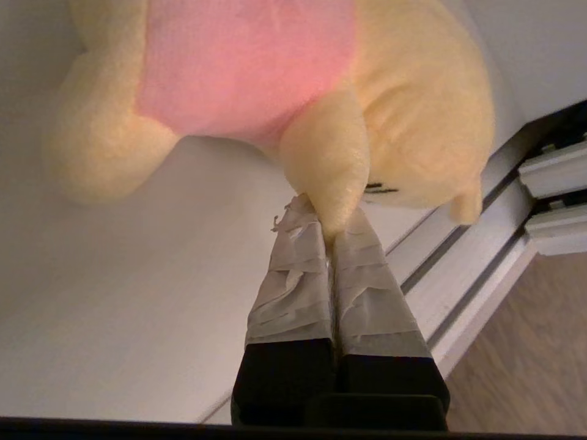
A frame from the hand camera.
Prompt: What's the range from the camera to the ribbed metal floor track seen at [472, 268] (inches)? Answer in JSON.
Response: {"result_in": 11.2}

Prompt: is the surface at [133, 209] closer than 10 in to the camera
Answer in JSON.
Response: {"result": true}

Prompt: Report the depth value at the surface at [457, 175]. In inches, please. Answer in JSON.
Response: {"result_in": 6.0}

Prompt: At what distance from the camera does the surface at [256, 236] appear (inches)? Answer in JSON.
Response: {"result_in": 7.6}

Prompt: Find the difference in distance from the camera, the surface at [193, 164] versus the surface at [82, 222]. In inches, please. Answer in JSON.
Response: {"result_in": 1.2}

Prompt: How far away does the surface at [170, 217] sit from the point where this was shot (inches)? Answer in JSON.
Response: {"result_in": 6.8}

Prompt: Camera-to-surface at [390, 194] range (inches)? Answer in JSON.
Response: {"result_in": 6.1}

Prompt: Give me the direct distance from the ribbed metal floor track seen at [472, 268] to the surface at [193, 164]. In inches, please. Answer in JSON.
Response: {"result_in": 8.3}

